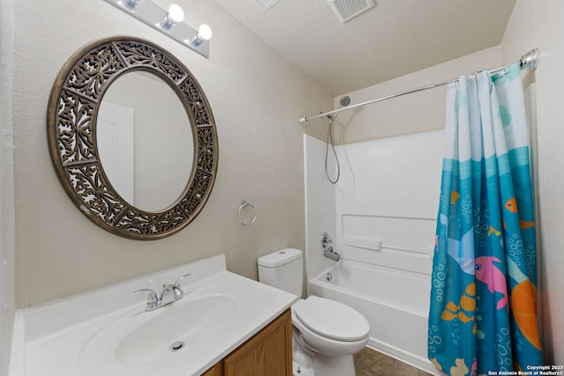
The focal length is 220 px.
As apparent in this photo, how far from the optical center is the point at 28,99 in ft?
2.35

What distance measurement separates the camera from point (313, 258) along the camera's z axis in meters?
2.02

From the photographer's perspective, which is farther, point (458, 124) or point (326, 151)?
point (326, 151)

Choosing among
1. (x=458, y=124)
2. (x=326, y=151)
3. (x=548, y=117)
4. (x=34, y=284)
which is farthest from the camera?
(x=326, y=151)

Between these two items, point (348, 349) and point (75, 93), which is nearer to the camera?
point (75, 93)

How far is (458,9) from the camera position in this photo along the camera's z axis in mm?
1356

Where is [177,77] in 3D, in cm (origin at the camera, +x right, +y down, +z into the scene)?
(-52, -56, 108)

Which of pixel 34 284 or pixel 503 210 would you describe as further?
pixel 503 210

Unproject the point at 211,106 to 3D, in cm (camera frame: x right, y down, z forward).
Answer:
(-40, -47, 125)

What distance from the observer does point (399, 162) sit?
2043mm

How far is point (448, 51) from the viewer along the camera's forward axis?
177 cm

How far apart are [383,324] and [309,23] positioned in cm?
221

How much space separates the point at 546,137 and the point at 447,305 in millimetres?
970

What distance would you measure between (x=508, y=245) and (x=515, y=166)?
0.40 meters

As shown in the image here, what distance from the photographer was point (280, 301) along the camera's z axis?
92 cm

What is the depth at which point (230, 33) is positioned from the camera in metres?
1.38

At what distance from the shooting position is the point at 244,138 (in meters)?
1.44

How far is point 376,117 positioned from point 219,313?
222cm

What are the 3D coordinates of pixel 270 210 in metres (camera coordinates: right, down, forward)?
(-0.09, 0.17, 1.61)

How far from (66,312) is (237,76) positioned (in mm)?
1414

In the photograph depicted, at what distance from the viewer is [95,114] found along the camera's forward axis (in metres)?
0.83

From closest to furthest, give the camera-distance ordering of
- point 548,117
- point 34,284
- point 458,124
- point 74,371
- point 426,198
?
1. point 74,371
2. point 34,284
3. point 548,117
4. point 458,124
5. point 426,198

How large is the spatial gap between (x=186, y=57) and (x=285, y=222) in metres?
1.25
